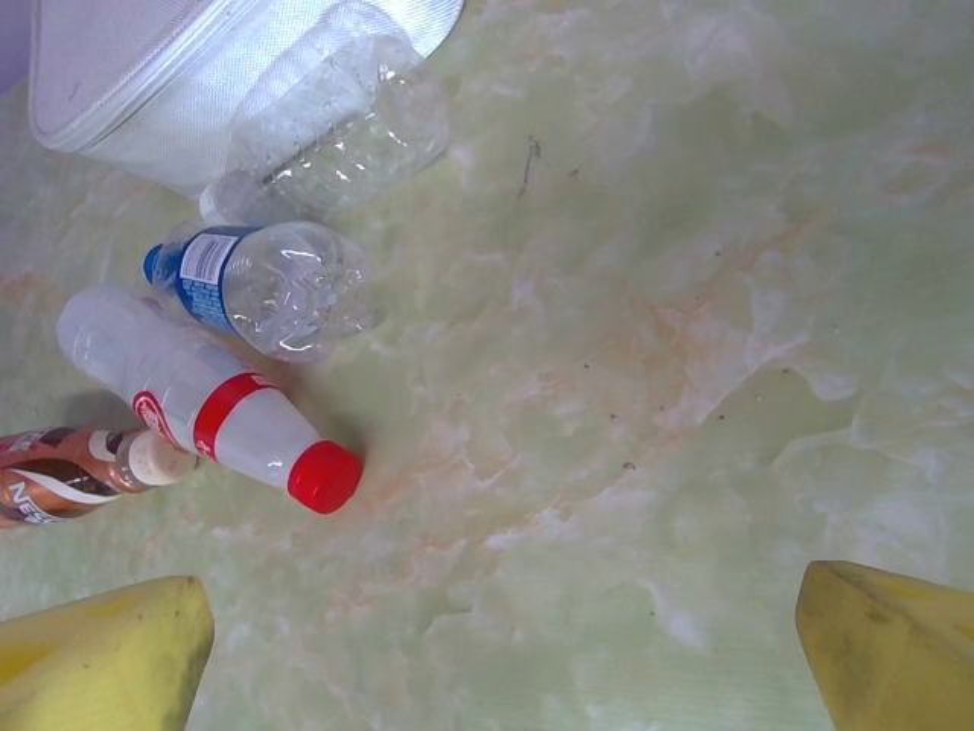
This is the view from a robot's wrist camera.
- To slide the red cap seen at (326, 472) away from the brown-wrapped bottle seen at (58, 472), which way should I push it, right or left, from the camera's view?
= right
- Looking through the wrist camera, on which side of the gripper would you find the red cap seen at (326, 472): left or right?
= left
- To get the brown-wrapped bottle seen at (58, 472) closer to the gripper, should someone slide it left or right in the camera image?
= right
